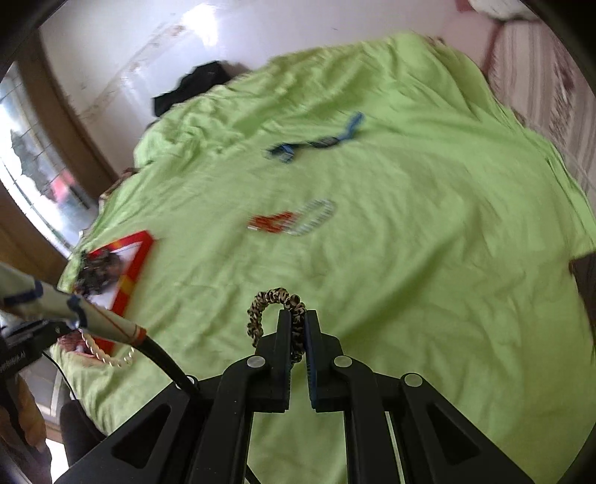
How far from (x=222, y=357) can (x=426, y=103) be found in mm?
508

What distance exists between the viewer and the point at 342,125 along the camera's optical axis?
0.42 meters

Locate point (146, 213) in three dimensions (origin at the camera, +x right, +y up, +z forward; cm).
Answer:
(-37.7, 11.1, 49.0)

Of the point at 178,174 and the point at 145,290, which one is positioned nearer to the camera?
the point at 145,290

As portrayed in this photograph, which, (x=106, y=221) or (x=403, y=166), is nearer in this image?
(x=403, y=166)

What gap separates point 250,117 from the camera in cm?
49.0

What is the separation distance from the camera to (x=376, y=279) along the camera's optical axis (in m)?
0.21

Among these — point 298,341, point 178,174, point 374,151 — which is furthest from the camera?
point 178,174

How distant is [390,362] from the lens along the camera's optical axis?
0.15m

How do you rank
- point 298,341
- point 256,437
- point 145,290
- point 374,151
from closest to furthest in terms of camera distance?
point 298,341 < point 256,437 < point 145,290 < point 374,151

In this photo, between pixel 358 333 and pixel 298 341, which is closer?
pixel 298 341

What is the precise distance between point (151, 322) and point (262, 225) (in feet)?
0.68

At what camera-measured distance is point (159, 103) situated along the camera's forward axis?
0.63 m

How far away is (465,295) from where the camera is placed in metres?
0.16

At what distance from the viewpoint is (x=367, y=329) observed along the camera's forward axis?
0.18 meters

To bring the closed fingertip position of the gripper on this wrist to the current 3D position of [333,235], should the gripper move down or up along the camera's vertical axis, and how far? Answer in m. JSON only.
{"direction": "up", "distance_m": 0.061}

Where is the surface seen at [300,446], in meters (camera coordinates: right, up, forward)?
(0.005, -0.143, 0.129)

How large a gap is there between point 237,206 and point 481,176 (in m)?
0.38

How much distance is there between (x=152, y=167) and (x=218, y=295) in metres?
0.57

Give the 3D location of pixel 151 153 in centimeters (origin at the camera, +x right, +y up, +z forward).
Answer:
(-51.6, 37.4, 65.0)

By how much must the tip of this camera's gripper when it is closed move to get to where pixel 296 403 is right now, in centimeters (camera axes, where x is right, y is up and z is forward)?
(0.1, -7.9, 2.4)

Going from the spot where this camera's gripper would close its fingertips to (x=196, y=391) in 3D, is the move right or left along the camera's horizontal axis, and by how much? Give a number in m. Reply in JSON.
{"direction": "left", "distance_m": 0.035}

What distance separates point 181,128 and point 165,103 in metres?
0.20

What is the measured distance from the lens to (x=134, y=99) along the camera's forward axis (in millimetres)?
721

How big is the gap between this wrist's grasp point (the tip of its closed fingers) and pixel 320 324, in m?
0.08

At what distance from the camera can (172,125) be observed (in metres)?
0.59

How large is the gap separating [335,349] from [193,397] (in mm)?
60
